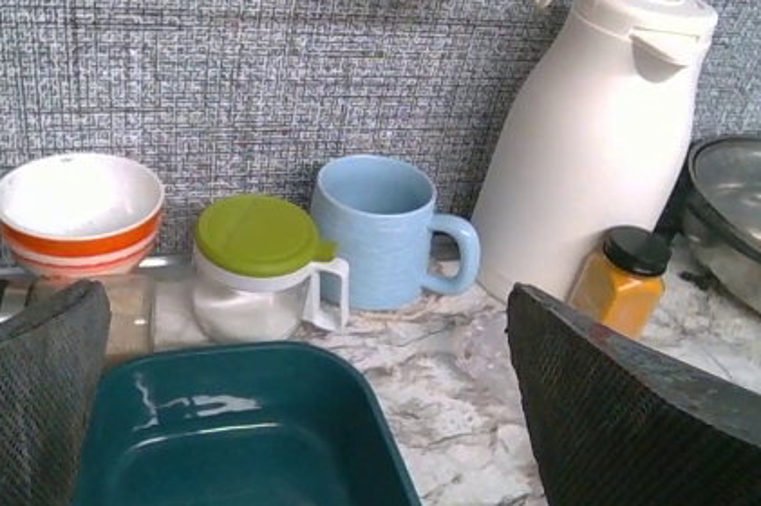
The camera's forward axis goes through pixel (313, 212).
Identify the blue mug and give its position relative to the camera as x, y, z in cm, using the axes x right, y down, z forward. (5.6, -0.9, 56.7)
